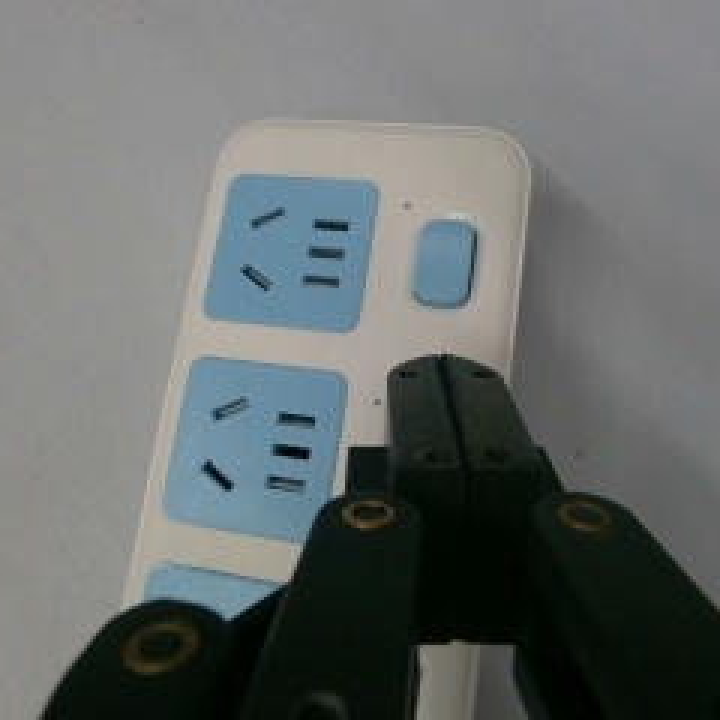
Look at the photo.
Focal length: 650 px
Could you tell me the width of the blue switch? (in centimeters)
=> Roughly 1.1 centimetres.
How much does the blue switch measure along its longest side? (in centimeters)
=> My estimate is 1.8 centimetres.
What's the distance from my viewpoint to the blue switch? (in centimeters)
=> It's 13.2 centimetres away.
